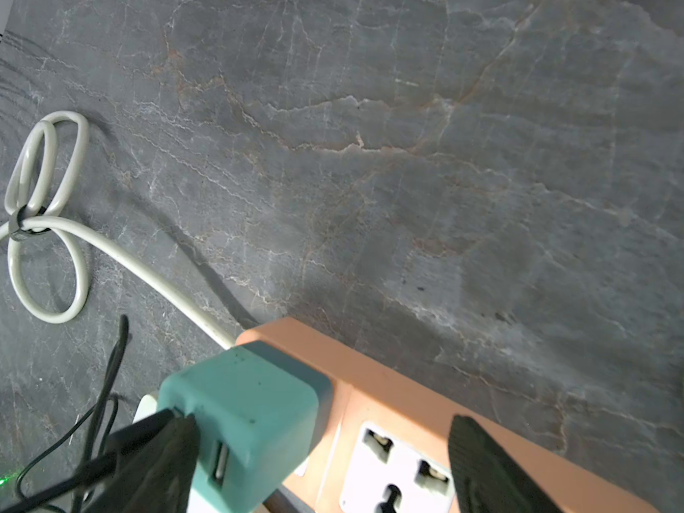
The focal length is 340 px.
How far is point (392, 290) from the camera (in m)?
0.150
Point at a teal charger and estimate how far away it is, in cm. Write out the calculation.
Position in the image: (259, 400)
Edge pixels: (193, 365), (296, 468)
Span in the image = sqrt((296 - 193)^2 + (468 - 365)^2) = 146 px
Real span ≈ 4.3 cm
Distance = focal length * real span / span in the image = 340 * 4.3 / 146 = 10.0 cm
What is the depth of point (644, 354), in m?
0.111
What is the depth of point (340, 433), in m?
0.120
